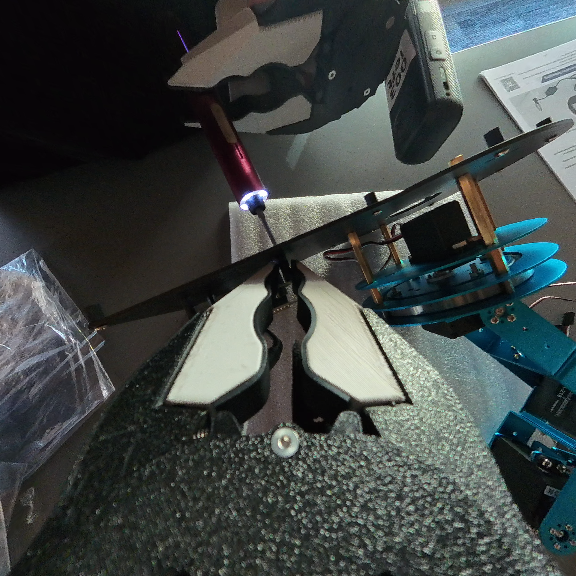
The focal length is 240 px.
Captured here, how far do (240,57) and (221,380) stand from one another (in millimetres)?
183

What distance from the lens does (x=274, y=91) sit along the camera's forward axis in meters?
0.19

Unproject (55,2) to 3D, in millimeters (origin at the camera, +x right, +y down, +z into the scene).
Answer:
(-153, -188, 159)

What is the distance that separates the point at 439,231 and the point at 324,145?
198 millimetres

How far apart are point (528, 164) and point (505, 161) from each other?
23.8 cm

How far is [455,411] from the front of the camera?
2.41 inches

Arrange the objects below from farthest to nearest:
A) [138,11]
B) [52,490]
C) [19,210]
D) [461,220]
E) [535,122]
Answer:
1. [535,122]
2. [19,210]
3. [52,490]
4. [138,11]
5. [461,220]

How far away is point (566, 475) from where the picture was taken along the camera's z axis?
0.552 feet

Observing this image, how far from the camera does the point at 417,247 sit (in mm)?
173

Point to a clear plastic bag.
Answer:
(40,343)

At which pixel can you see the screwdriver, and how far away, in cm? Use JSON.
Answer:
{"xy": [232, 153], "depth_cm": 15.3}

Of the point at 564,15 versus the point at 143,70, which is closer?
the point at 143,70

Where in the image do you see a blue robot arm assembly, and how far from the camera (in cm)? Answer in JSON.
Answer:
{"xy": [461, 280], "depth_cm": 14.5}

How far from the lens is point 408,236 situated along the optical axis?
17.6 cm

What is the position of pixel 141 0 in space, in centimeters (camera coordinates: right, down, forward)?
(-10.6, -20.7, 17.5)

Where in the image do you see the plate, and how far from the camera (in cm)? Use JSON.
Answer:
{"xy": [358, 215], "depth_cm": 11.8}

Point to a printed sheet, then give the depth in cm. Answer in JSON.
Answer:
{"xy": [529, 78], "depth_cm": 32.1}

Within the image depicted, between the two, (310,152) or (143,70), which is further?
(310,152)

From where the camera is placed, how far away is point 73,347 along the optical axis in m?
0.23

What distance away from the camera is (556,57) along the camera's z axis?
1.081 ft

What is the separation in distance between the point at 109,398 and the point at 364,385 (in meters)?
0.25

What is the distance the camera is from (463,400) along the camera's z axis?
0.741 feet
